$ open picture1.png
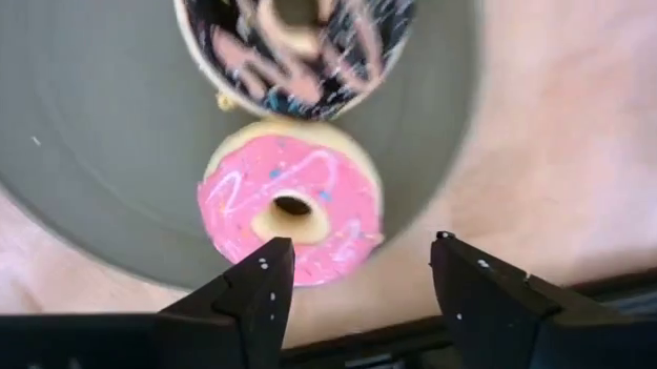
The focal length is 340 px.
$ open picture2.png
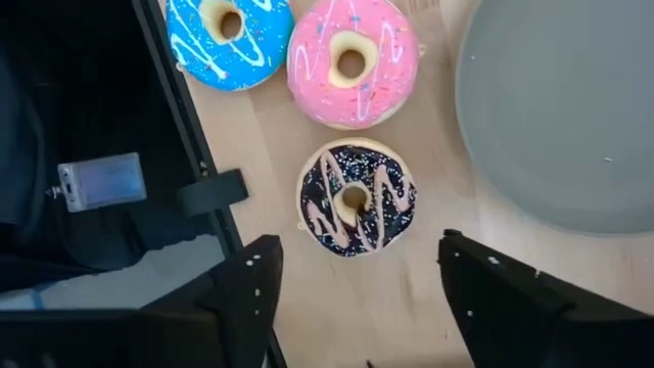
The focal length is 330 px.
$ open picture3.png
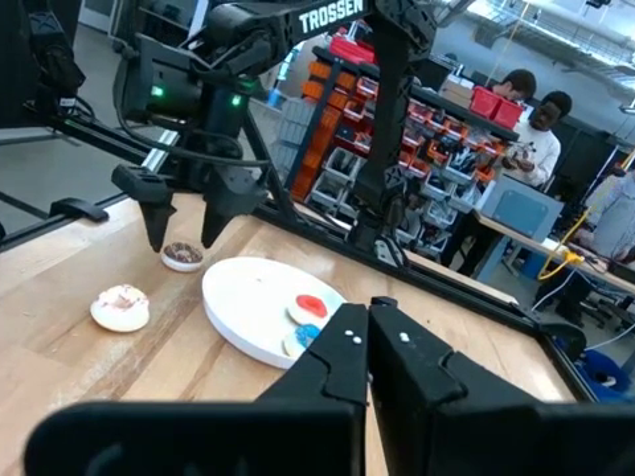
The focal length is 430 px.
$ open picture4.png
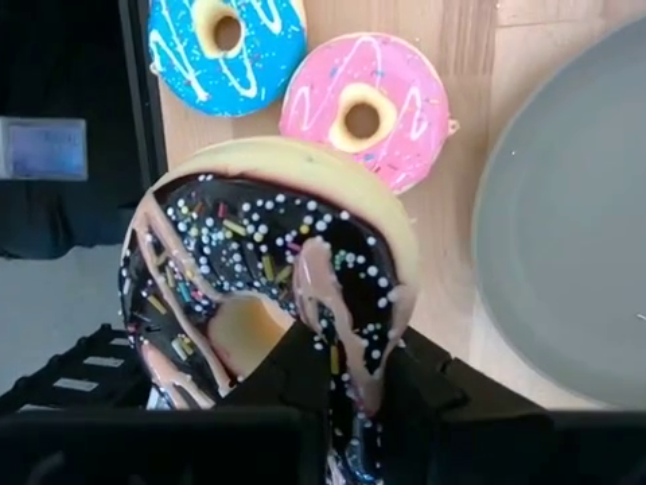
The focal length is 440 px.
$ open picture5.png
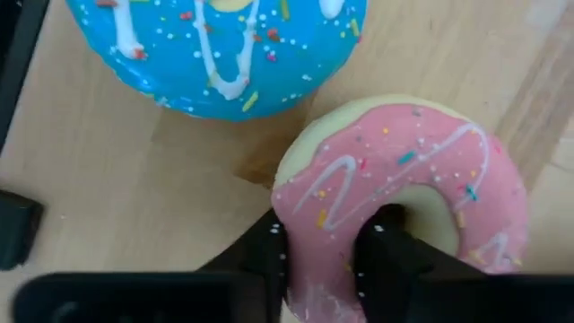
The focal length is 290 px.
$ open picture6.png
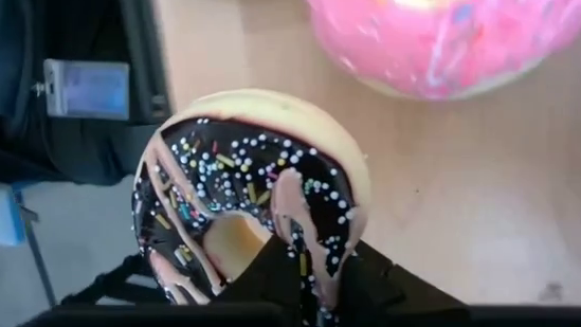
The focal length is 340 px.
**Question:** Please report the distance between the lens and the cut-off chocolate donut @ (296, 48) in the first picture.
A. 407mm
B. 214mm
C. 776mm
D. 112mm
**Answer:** D

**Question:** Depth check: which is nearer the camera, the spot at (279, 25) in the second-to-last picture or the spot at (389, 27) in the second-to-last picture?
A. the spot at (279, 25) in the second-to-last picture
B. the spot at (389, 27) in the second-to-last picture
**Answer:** A

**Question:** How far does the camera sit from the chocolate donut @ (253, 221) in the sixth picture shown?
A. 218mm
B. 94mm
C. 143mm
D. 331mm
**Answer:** B

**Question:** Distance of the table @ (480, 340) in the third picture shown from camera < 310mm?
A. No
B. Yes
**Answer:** A

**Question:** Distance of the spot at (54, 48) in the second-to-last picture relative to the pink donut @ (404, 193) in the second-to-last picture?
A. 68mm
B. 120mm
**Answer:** B

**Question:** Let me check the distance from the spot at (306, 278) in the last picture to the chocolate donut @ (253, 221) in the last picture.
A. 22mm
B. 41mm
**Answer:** A

